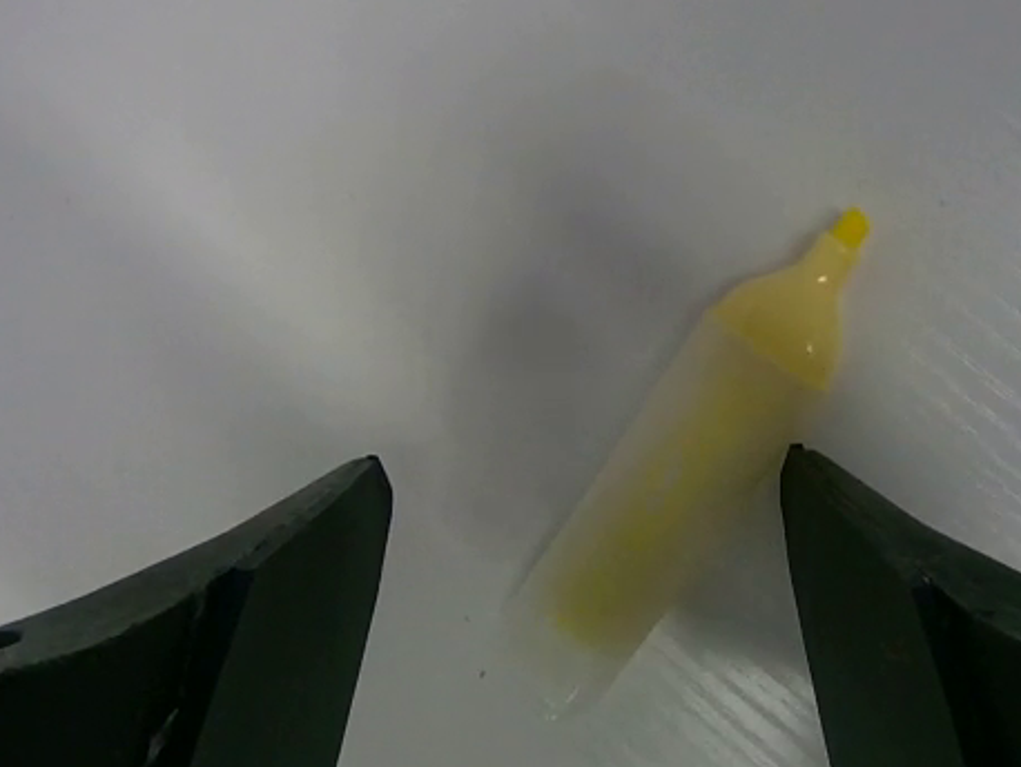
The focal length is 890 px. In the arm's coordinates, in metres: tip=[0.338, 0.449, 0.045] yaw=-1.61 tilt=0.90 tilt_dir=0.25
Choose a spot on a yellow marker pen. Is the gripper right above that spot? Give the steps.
Yellow marker pen: pixel (712, 431)
Spot straight below the gripper: (607, 465)
Gap right in the image ≈ 0.020 m
Gap up in the image ≈ 0.007 m
Image right, in the arm's axes = (cos(yaw), sin(yaw)) = (cos(-1.61), sin(-1.61)) = (-0.039, -0.999)
Image up, in the arm's axes = (-sin(yaw), cos(yaw)) = (0.999, -0.039)
Move = gap right × image right + gap up × image up = 0.020 × (-0.039, -0.999) + 0.007 × (0.999, -0.039) = (0.006, -0.020) m
Goal = tip + move = (0.338, 0.449) + (0.006, -0.020) = (0.344, 0.429) m
Distance to move = √(0.006² + (-0.020)²) = 0.021 m
Lined up (within 0.02 m)? 0.021 ≥ 0.02, so no
